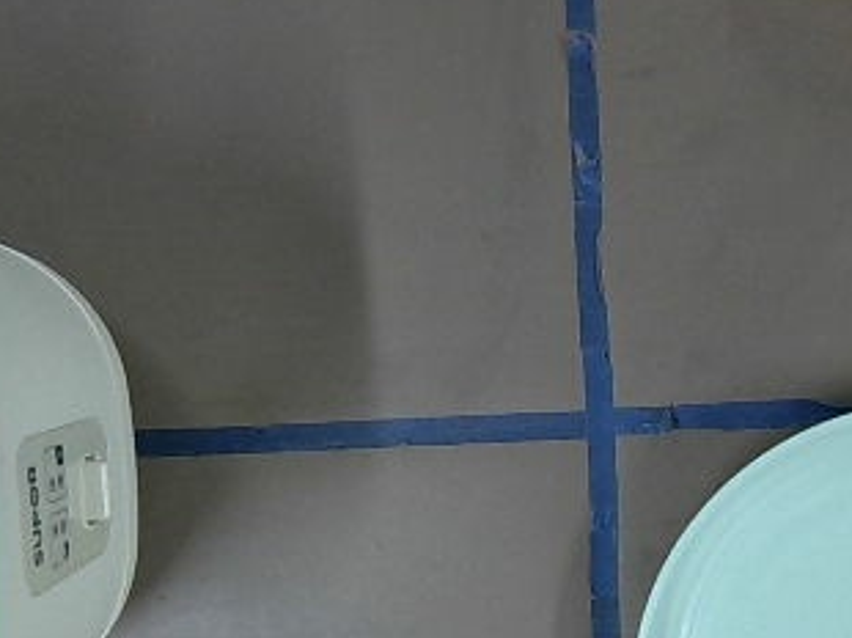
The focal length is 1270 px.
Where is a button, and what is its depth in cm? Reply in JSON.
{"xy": [94, 490], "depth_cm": 38.3}
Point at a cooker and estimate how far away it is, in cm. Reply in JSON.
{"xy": [9, 397], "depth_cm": 33.1}
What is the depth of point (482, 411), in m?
0.46
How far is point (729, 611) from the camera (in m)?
0.45
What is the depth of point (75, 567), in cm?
36.9
